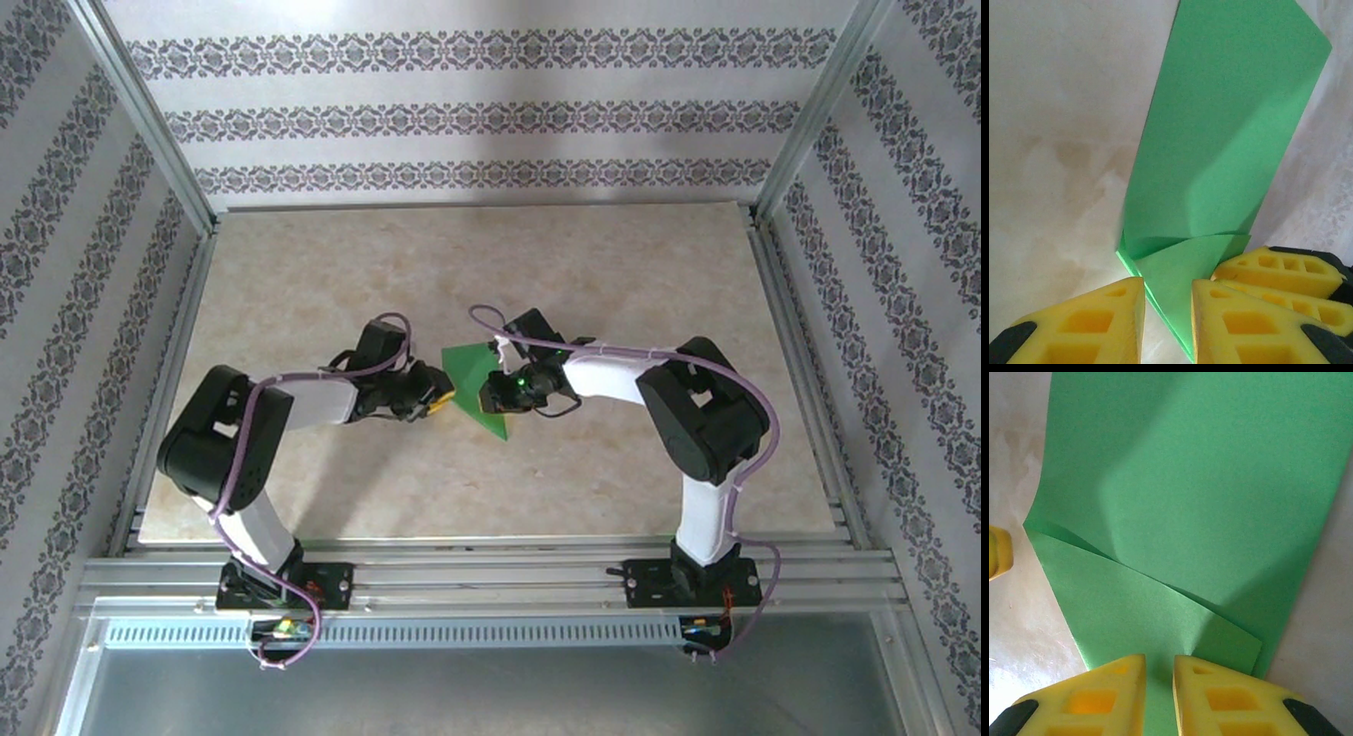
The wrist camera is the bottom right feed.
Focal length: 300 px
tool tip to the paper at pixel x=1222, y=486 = 5.8 cm.
